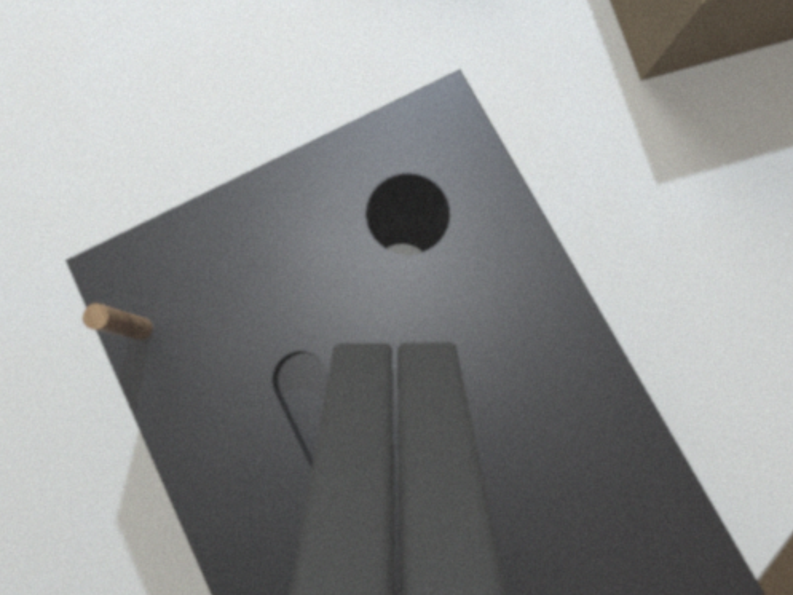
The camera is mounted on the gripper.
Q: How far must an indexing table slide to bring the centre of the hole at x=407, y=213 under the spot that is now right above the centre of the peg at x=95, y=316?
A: 7 cm.
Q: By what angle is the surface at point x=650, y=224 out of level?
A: 0°.
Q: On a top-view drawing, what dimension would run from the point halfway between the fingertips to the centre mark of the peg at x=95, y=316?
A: 6 cm.
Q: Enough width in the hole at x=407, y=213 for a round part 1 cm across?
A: Yes.
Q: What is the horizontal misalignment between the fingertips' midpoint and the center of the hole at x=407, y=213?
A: 4 cm.
